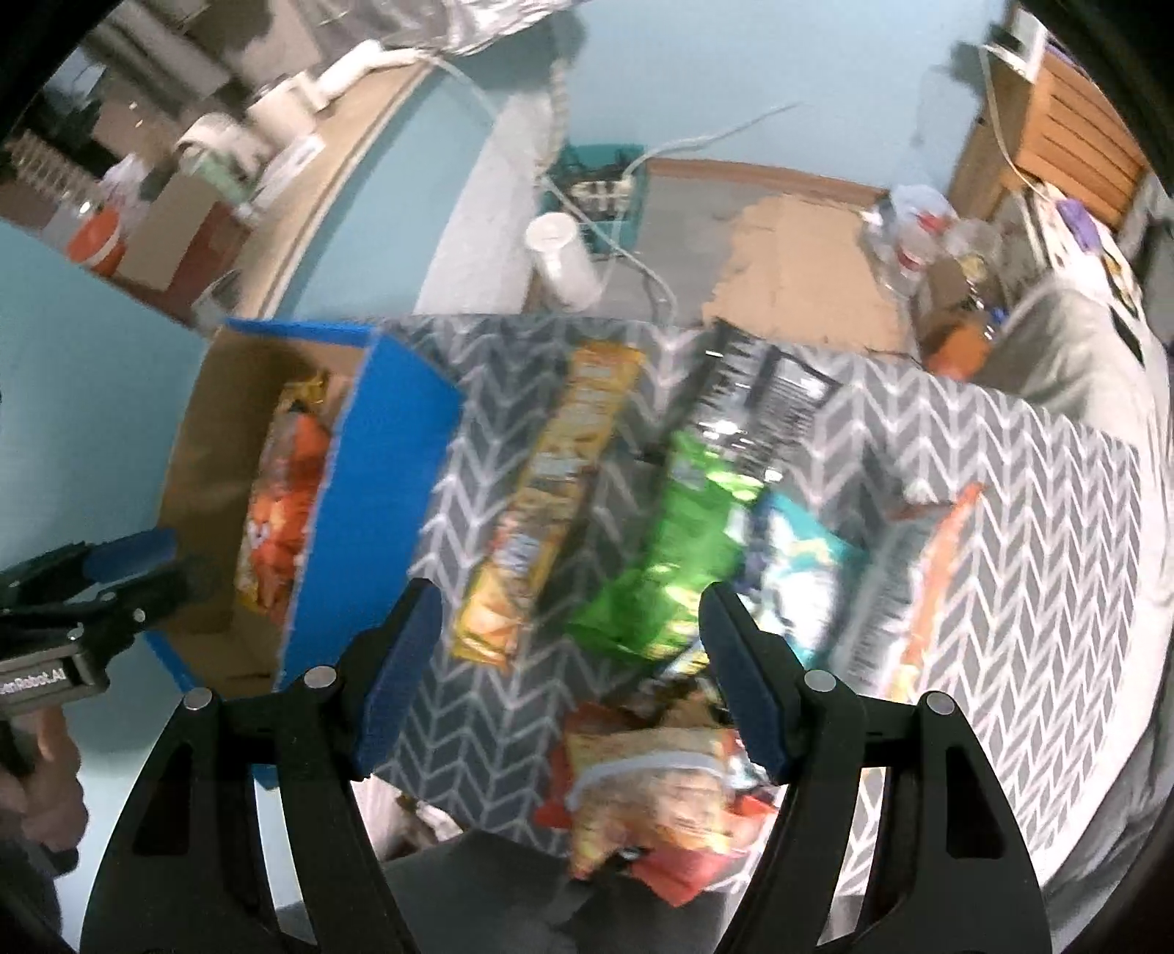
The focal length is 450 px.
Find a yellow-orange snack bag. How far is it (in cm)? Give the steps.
Pixel: (511, 574)
Endpoints: (474, 660), (613, 343)
Apparent span = sqrt((613 - 474)^2 + (660 - 343)^2) = 346 px
Actual span: about 22.4 cm
Distance = focal length * actual span / apparent span = 450 * 22.4 / 346 = 29.1 cm
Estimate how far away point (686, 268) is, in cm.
109.8
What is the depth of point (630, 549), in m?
0.283
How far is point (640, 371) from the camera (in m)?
0.306
